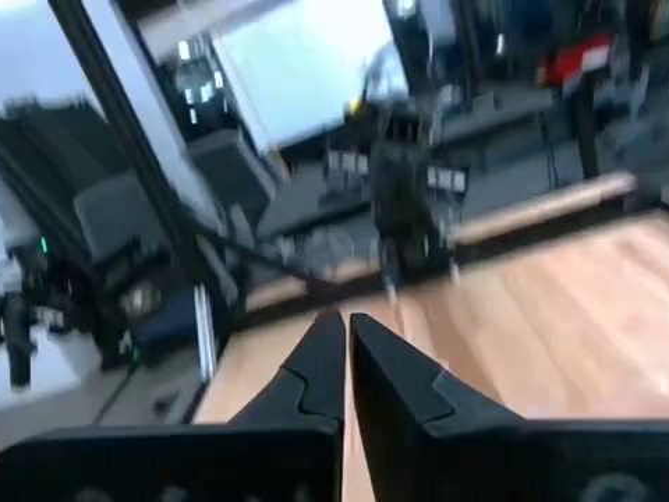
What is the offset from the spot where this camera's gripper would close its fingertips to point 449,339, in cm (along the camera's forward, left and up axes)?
(48.9, -14.5, -9.8)

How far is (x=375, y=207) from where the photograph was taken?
0.73m

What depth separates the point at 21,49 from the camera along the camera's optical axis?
2820 millimetres

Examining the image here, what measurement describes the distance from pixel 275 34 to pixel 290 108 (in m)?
0.49

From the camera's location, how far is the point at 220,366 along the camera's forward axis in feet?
2.42

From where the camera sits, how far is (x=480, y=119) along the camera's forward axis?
3.553ft

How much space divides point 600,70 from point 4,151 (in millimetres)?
3147

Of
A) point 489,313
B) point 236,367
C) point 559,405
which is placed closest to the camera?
point 559,405

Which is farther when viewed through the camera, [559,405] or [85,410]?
[85,410]

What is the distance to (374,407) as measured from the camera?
0.265 feet

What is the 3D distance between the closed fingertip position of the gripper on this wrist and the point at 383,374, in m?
0.04

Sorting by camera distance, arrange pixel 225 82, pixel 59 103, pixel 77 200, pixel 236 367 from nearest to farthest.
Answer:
pixel 236 367
pixel 77 200
pixel 59 103
pixel 225 82

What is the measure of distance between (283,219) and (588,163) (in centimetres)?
220.8

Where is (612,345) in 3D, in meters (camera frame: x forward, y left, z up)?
(0.493, -0.296, -0.100)

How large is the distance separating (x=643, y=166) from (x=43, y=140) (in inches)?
148.31

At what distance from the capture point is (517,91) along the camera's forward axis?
115.2 cm

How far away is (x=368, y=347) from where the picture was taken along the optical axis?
84mm

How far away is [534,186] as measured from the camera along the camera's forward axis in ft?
10.65

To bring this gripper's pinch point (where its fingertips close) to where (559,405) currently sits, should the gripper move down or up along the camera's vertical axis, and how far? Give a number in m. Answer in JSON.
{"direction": "down", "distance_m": 0.131}

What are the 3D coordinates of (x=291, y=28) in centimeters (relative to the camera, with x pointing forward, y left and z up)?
(300.6, 28.8, 149.3)

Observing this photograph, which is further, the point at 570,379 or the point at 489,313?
the point at 489,313

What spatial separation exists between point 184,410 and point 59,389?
2825mm

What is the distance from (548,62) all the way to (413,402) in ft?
9.57

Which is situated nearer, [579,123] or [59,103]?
[579,123]

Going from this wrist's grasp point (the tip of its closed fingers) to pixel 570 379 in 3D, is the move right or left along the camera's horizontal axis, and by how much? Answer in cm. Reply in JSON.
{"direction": "right", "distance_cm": 23.4}

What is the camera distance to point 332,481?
0.04 m

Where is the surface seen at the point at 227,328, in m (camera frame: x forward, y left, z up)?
(0.818, 0.196, -0.141)
